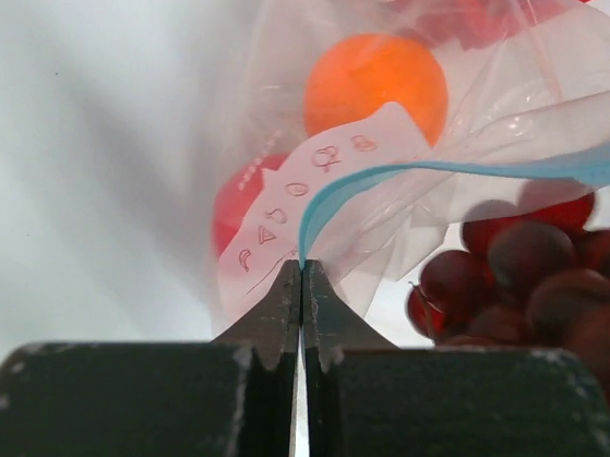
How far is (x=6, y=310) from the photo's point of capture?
0.22 meters

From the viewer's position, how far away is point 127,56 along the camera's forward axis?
234 millimetres

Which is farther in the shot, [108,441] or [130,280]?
[130,280]

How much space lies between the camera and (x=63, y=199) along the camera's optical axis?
0.741 feet

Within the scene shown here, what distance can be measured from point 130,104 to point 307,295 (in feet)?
0.59

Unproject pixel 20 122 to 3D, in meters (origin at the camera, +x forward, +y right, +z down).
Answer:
(0.217, -0.147, -0.055)

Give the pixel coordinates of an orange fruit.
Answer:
[374, 77]

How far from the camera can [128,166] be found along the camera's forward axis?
0.24 m

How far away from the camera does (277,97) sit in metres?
0.27

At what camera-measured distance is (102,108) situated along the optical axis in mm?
231

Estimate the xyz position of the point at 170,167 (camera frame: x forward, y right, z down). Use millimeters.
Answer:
(245, -78, -36)

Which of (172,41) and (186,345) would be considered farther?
(172,41)

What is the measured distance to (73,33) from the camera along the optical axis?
0.733 ft

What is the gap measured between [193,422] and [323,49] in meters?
0.28

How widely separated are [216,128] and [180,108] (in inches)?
0.91

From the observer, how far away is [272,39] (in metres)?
0.27

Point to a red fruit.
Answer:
(240,209)

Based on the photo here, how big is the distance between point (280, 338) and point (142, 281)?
0.18 m

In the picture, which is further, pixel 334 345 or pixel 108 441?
pixel 334 345
